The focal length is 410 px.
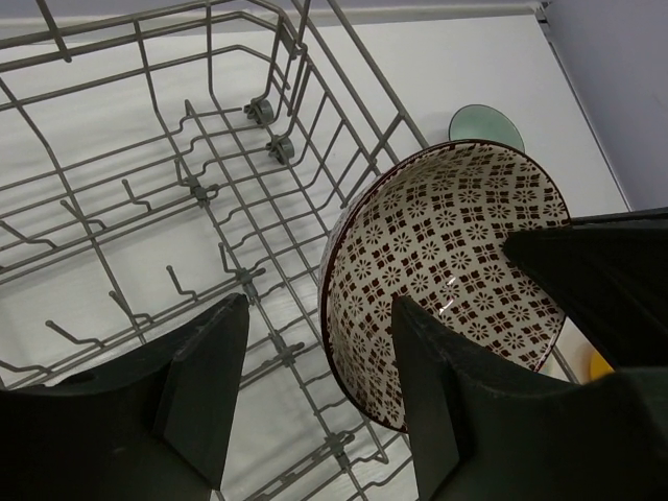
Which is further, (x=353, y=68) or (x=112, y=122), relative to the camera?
(x=353, y=68)

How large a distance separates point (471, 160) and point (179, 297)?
0.329 m

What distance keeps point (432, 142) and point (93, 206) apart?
16.52 inches

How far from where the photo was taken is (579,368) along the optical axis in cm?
53.0

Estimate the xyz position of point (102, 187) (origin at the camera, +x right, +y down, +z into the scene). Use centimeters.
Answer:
(-23.6, -7.0, 40.9)

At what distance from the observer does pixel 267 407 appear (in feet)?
1.299

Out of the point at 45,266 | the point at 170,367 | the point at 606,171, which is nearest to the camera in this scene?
the point at 170,367

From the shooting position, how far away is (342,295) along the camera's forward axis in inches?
6.81

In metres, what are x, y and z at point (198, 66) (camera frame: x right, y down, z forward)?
(-0.164, -0.225, 0.480)

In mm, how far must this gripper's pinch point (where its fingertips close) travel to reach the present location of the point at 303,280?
293

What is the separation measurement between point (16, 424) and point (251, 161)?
0.440m

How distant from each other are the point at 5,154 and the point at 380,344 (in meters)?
0.430

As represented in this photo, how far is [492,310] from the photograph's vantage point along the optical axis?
195 mm

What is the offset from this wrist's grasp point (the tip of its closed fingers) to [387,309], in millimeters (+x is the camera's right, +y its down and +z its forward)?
(29, 8, 39)

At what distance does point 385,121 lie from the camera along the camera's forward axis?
0.549 metres

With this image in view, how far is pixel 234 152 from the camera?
0.460 m

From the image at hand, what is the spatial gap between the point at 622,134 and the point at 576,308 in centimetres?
68.0

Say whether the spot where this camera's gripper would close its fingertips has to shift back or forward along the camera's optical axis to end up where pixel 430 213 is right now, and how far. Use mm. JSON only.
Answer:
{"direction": "forward", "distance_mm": 37}

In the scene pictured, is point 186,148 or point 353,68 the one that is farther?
point 353,68

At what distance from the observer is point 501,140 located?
1.796ft

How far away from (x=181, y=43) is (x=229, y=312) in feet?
1.583

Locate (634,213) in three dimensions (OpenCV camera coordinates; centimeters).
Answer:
(11.7, -1.7, 15.9)

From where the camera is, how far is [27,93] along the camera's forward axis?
0.417m

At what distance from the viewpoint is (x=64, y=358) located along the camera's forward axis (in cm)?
35.6

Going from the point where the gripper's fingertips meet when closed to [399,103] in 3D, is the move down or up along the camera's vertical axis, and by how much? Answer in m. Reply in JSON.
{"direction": "up", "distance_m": 0.115}

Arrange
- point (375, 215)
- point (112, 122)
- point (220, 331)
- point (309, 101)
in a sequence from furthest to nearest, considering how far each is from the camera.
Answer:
1. point (309, 101)
2. point (112, 122)
3. point (375, 215)
4. point (220, 331)

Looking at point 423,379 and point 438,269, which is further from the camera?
point 438,269
